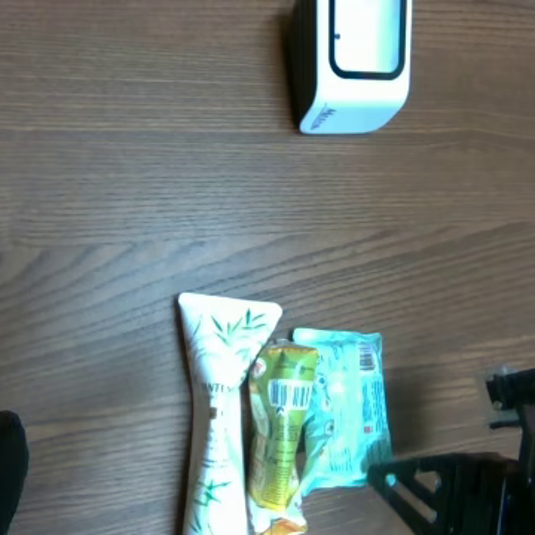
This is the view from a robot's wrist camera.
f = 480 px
Question: Where is the green packet at pixel [347, 424] left-right relative to the gripper fingers, and how far?
A. left 2.3 inches
B. right 2.3 inches
Answer: B.

Question: Figure out the distance from the fingertips to the white Pantene tube.
A. 47.9 inches
B. 10.7 inches
C. 101.4 inches
D. 22.7 inches
Answer: B.

Question: Does reaching the barcode at pixel [290, 393] mean moving the hand left or right?
A. right
B. left
Answer: A.

